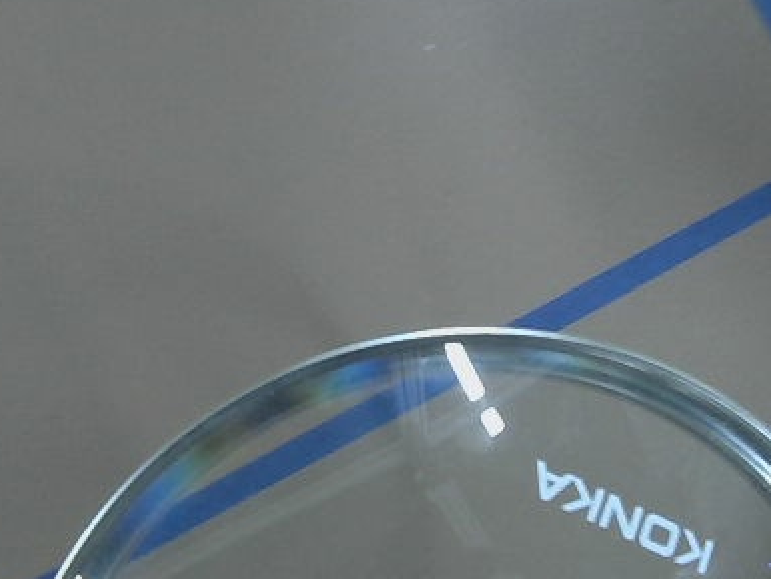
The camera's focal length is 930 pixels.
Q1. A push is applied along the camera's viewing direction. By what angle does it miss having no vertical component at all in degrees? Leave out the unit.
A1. 85

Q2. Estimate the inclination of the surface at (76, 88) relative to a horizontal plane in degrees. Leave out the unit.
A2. 0

